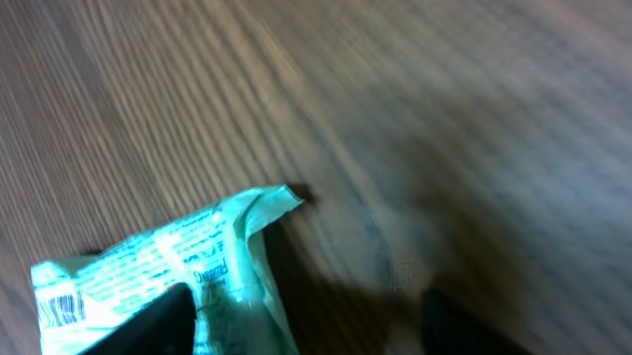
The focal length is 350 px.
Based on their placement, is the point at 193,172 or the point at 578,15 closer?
the point at 578,15

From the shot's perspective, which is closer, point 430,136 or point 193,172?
point 430,136

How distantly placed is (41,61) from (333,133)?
154 millimetres

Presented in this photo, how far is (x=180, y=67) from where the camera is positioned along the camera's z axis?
0.458 ft

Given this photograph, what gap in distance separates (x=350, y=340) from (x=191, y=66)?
117 millimetres

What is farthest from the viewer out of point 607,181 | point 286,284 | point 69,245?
point 69,245

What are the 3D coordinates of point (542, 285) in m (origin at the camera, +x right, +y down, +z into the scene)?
(0.062, 0.030, 0.096)

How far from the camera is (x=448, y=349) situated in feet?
0.252

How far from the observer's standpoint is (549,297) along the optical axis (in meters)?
0.095

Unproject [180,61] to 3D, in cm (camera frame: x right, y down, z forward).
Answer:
(-5.5, -4.7, 14.0)

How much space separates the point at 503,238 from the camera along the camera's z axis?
9.9cm

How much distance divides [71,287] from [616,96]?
18.3 cm

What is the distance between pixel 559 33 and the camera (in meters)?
0.097

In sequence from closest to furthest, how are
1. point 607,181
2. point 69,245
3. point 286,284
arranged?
1. point 607,181
2. point 286,284
3. point 69,245

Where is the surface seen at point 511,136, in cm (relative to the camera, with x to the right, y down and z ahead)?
(5.6, -1.2, 10.0)

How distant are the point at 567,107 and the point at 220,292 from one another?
4.24 inches

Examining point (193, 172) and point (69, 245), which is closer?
point (193, 172)

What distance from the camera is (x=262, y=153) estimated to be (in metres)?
0.126

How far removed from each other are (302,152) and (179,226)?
0.151ft

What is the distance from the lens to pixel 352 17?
117 mm

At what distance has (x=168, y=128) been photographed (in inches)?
5.52

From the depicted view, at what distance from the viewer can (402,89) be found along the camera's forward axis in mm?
110

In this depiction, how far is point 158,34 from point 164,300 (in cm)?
11.3
